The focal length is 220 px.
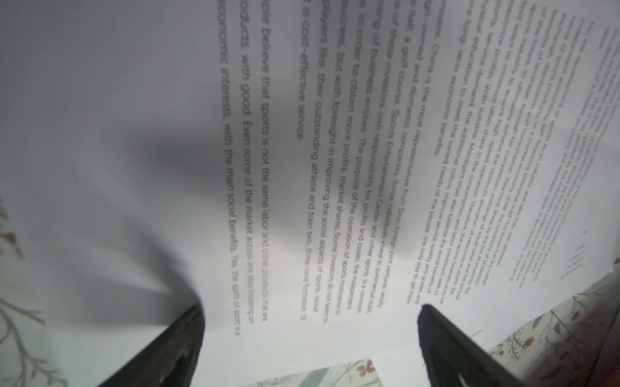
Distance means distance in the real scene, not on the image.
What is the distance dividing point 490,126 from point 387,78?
0.06 metres

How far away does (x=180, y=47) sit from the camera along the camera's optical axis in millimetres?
66

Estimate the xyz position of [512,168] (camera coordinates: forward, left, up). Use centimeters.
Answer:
(11.6, -10.9, 1.3)

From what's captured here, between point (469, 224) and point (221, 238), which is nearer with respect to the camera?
point (221, 238)

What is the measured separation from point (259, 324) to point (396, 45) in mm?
128

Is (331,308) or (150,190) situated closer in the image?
(150,190)

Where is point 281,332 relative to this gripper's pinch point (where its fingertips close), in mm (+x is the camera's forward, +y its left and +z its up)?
(18, 14, -16)

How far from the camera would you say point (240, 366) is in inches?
4.44

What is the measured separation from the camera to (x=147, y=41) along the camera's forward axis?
63 millimetres

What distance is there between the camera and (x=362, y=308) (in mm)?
121

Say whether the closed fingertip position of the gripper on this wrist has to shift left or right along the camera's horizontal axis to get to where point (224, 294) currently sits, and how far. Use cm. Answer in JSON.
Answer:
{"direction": "left", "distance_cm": 3.7}

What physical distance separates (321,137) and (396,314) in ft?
0.36

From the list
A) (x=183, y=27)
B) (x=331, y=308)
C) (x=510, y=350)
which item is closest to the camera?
(x=183, y=27)

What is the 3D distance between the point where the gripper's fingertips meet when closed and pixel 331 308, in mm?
25

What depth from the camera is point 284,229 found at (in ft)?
0.31

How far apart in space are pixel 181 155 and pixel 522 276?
220 mm

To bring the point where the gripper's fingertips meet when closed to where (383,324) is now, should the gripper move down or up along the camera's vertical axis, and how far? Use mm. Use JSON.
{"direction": "down", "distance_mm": 23}

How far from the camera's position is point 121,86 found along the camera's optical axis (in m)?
0.07

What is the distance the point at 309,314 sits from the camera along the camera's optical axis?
113mm

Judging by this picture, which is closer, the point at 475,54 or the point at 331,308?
the point at 475,54

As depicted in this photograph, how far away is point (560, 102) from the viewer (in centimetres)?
11.1

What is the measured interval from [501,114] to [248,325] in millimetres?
154

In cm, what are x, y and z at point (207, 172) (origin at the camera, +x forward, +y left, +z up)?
(7.9, 3.7, 0.7)

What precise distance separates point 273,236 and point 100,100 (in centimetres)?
7.0

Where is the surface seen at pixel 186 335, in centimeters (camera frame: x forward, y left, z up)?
(8.1, 4.6, -5.0)

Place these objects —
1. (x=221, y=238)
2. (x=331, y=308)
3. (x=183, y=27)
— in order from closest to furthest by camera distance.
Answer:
(x=183, y=27) < (x=221, y=238) < (x=331, y=308)

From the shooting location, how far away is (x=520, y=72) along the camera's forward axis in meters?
0.10
